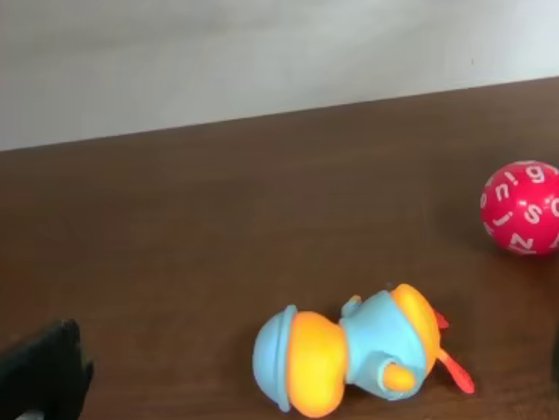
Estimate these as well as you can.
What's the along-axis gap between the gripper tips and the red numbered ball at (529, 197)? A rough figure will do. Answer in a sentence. Along where the gripper points, the separation between its tips and the red numbered ball at (529, 197) is 21cm.
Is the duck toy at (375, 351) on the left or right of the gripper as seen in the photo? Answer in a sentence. With the gripper as reference, the duck toy at (375, 351) sits to the right.
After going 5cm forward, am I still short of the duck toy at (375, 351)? yes
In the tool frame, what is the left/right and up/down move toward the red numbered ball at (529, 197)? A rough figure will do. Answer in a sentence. The alignment correction needed for the red numbered ball at (529, 197) in the end effector's frame is 13cm right and 8cm down.
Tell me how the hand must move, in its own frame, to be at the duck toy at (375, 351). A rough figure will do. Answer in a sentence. The TCP reaches the duck toy at (375, 351) after a tool-frame translation of 3cm right, 12cm down and 11cm forward.
